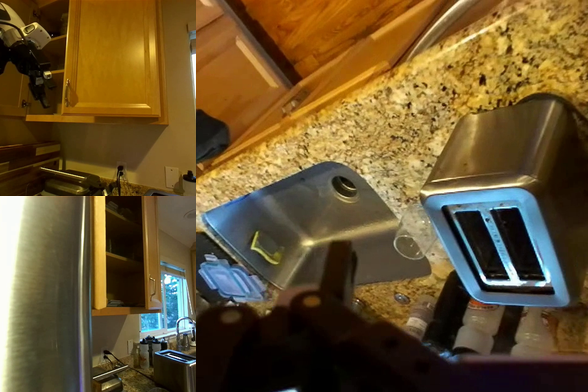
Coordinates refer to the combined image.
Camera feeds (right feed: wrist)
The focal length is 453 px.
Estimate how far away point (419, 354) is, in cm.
8.9
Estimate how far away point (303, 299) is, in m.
0.115
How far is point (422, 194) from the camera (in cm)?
63.7
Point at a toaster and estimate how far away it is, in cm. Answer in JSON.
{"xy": [514, 191], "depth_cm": 55.7}
